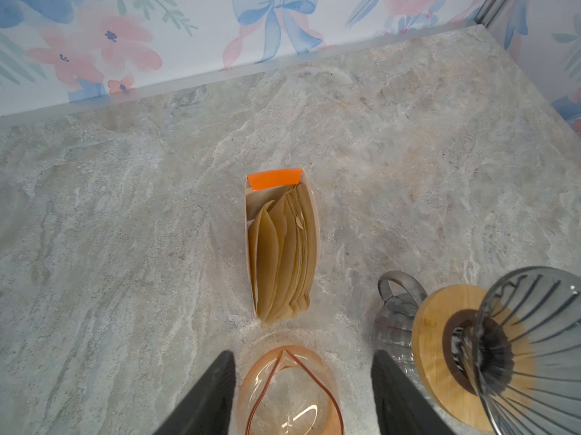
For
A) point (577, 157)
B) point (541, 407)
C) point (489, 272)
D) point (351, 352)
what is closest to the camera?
point (541, 407)

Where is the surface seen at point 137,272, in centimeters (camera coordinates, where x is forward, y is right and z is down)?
(30.1, -18.0, 6.1)

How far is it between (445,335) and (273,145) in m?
0.31

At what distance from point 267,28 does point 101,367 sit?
49.3 cm

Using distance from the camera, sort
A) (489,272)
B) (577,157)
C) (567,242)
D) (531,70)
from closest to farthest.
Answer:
(489,272)
(567,242)
(577,157)
(531,70)

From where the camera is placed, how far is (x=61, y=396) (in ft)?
0.84

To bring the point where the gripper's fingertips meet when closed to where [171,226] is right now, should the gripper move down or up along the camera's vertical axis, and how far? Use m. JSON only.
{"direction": "up", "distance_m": 0.042}

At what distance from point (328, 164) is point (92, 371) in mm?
363

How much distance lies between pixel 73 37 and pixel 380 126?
442mm

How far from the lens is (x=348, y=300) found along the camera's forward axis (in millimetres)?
301

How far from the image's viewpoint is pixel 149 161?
355mm

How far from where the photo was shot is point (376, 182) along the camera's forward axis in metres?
0.36

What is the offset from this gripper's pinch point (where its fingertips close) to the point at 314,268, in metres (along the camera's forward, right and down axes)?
(0.151, 0.019, -0.005)

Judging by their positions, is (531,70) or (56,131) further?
(531,70)

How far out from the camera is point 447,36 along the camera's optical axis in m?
0.50

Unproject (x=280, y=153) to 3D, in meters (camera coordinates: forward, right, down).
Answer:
(0.373, -0.013, -0.090)

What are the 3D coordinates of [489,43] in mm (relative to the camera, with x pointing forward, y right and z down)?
(503, 429, -349)

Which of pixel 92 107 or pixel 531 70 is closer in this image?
pixel 92 107

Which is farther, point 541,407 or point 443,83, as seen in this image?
point 443,83

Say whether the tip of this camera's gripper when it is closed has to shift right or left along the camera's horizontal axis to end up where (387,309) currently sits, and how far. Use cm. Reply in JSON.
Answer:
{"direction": "right", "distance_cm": 10.9}

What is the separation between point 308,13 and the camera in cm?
42.2

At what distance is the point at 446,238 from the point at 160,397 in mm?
398

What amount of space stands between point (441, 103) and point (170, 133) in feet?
1.52

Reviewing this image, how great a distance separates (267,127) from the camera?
0.39 m

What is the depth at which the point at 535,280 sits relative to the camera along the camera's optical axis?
145mm

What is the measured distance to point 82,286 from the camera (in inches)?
11.53

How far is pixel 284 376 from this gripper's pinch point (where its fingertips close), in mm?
209
